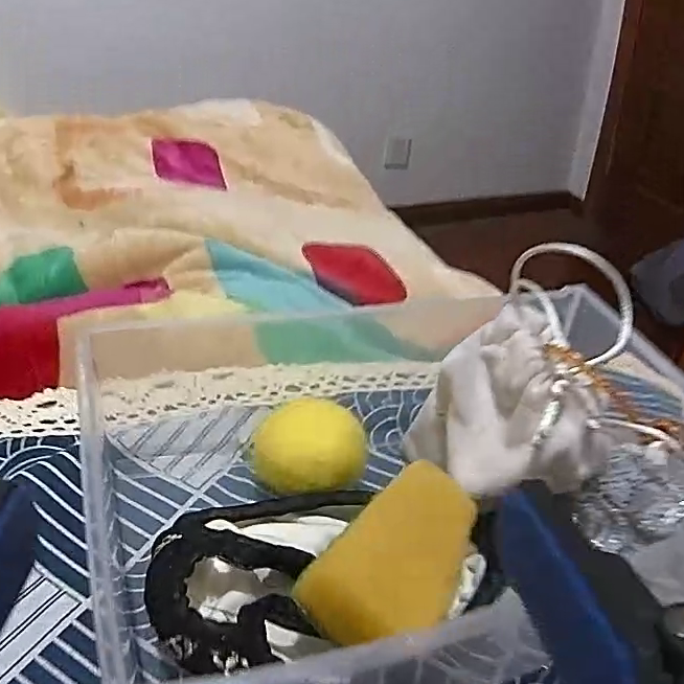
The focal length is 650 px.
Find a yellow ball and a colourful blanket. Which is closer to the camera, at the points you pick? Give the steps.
Yellow ball: at (309, 442), depth ≈ 25.7 cm
Colourful blanket: at (103, 226), depth ≈ 60.2 cm
Comparison: 25.7 < 60.2
Closer to the camera: yellow ball
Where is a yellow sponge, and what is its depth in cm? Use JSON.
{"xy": [395, 561], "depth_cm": 17.2}
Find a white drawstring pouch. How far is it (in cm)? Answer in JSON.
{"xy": [510, 419], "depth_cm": 21.4}
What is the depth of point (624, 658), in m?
0.07
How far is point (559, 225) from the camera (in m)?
2.14
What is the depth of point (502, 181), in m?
2.10
